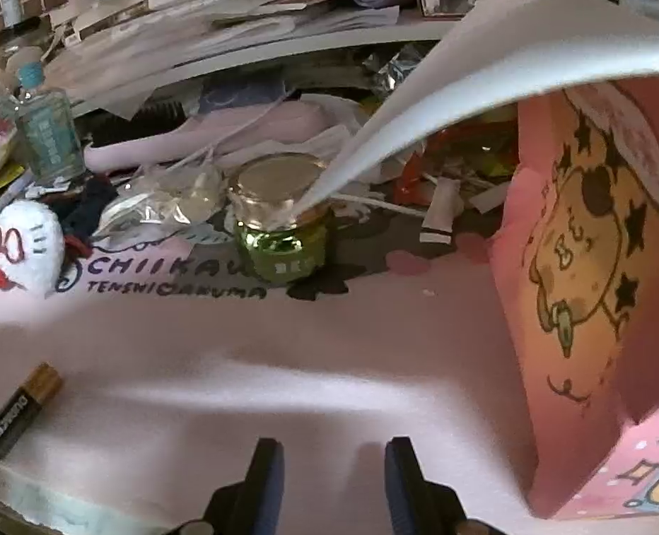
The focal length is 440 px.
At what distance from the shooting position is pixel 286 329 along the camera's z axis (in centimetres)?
17.9

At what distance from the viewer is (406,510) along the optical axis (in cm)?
8.2

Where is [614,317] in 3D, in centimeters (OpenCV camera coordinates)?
(7.4, 1.0, 9.5)

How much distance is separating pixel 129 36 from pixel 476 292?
0.36 m

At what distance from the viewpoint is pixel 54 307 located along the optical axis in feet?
0.66

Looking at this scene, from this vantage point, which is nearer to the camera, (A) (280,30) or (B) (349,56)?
(A) (280,30)

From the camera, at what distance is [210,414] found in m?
0.15

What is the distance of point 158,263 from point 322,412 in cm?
12.9

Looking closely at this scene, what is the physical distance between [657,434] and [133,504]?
0.513ft

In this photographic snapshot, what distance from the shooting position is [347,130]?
30.1cm

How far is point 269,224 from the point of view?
18.0cm

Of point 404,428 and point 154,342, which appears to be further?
point 154,342

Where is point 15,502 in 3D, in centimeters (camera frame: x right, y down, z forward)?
(-12.5, 8.5, 11.8)

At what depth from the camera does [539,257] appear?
0.14 meters

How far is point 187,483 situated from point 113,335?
0.285 feet

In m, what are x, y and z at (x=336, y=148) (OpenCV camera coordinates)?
(0.005, -0.081, 0.287)

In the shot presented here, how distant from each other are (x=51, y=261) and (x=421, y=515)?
8.61 inches

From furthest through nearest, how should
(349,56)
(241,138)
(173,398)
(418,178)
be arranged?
(349,56)
(241,138)
(418,178)
(173,398)

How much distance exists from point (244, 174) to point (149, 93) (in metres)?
0.18

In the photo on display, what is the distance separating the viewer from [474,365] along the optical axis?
15.7 centimetres

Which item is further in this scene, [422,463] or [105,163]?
[105,163]

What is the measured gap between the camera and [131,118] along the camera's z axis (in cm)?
29.2

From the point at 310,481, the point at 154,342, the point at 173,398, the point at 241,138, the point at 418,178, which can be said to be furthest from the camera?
the point at 241,138
